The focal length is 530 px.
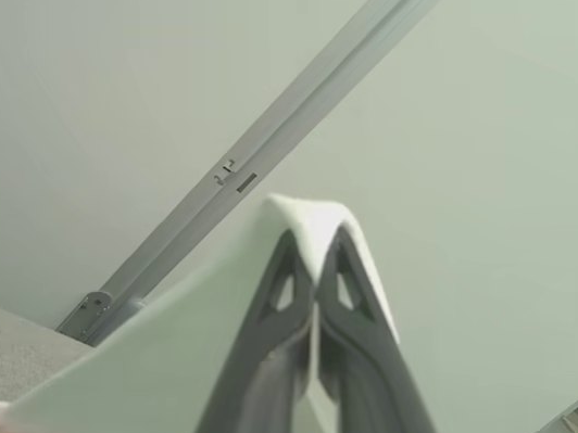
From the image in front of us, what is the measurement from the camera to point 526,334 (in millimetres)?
1036

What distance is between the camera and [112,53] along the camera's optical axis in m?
0.607

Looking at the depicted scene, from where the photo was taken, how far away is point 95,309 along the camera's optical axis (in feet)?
2.543

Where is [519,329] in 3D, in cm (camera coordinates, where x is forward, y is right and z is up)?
(102.2, 44.8, -21.9)

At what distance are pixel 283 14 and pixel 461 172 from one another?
362 millimetres

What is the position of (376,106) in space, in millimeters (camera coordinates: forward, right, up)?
(718, 119, 149)

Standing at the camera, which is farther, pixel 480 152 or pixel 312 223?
pixel 480 152

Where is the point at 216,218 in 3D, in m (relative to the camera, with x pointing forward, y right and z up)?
(0.758, -0.102, -0.003)

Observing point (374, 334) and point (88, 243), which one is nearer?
point (374, 334)

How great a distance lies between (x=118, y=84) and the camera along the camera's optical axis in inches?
24.65

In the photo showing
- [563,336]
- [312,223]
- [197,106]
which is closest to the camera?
[312,223]

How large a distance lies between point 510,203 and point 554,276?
0.699 feet

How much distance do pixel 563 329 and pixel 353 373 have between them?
112.6 centimetres

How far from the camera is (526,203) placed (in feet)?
2.807

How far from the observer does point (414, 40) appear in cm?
67.8

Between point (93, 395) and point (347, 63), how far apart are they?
612 mm

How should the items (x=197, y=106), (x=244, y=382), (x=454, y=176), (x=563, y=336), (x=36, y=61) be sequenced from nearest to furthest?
1. (x=244, y=382)
2. (x=36, y=61)
3. (x=197, y=106)
4. (x=454, y=176)
5. (x=563, y=336)

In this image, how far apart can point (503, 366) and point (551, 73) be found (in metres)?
0.616

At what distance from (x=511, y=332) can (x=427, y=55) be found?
0.603 meters

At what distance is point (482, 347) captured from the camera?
40.59 inches

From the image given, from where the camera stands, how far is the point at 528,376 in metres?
1.108

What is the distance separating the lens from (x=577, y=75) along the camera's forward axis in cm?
74.4

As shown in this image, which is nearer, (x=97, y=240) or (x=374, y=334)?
(x=374, y=334)
